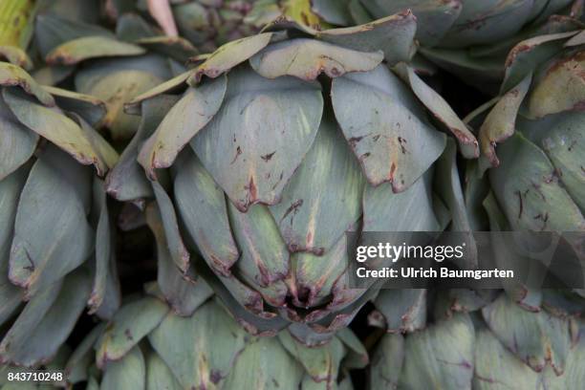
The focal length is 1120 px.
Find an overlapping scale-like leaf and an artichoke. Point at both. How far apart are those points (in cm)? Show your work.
Overlapping scale-like leaf: at (48, 213), depth ≈ 39.6 cm
Artichoke: at (292, 164), depth ≈ 37.5 cm
Difference across the image ≈ 8.8 cm
Depth difference = 39.6 - 37.5 = 2.1 cm
Straight-line distance = sqrt(difference across the image^2 + depth difference^2) = sqrt(8.8^2 + 2.1^2) = 9.0 cm
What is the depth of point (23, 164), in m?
0.399
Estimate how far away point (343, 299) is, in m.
0.385
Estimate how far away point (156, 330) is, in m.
0.426
